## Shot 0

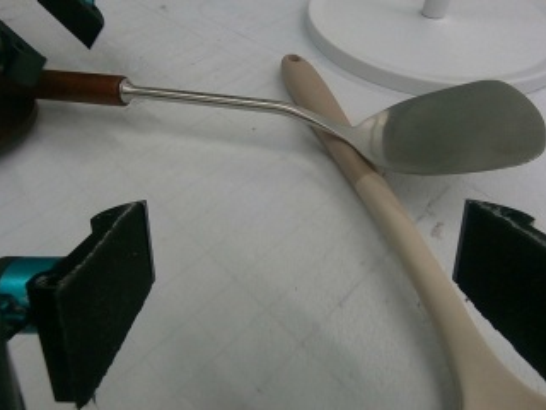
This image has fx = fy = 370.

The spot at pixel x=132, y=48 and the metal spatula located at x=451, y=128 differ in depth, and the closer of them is the metal spatula located at x=451, y=128.
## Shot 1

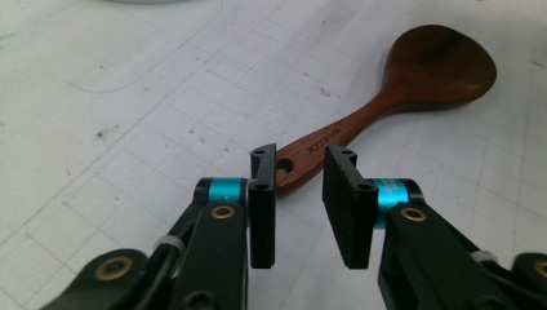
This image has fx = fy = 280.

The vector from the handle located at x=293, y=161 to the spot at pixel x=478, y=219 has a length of 11 cm.
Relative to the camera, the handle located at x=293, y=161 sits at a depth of 15 cm.
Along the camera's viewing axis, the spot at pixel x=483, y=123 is 20 cm out.
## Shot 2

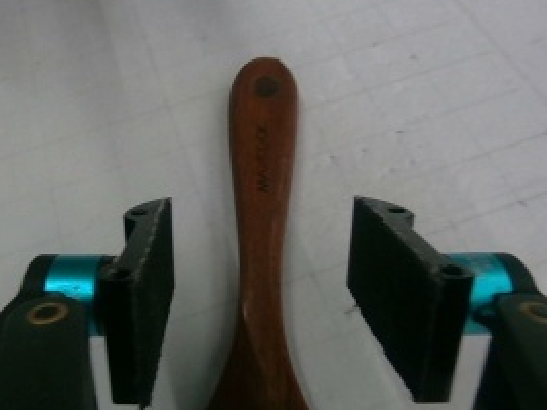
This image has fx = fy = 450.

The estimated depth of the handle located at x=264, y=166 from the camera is 15 cm.
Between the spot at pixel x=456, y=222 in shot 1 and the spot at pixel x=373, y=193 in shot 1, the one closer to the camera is the spot at pixel x=373, y=193 in shot 1.
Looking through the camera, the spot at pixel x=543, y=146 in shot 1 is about 19 cm away.
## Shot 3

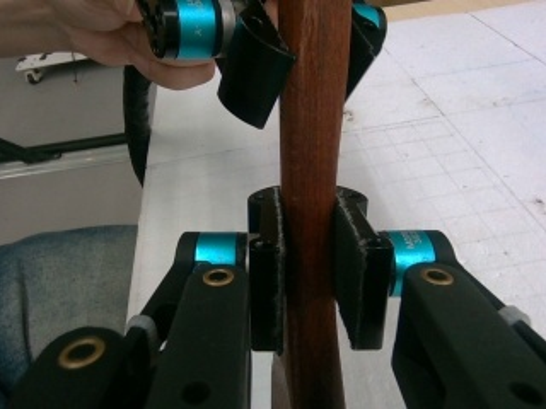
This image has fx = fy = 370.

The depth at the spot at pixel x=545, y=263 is 21 cm.
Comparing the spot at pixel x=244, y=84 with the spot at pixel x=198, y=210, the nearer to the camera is the spot at pixel x=244, y=84.
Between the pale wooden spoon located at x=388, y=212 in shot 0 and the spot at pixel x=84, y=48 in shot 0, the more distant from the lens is the spot at pixel x=84, y=48 in shot 0.
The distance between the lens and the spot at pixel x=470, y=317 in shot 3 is 6 cm.
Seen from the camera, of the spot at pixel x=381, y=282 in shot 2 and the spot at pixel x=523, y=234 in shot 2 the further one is the spot at pixel x=523, y=234 in shot 2.
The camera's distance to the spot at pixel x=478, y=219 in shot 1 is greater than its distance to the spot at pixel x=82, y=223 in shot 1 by 2 cm.
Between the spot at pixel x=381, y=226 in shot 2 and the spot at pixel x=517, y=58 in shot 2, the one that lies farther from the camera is the spot at pixel x=517, y=58 in shot 2.
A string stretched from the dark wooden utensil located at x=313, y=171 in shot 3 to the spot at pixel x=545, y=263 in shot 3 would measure 19 cm.
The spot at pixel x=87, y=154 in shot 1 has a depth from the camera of 16 cm.
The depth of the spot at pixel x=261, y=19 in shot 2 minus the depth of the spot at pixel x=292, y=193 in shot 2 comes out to 4 cm.
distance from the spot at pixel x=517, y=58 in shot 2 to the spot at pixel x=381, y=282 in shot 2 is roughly 14 cm
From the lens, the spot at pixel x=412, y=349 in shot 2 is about 7 cm away.
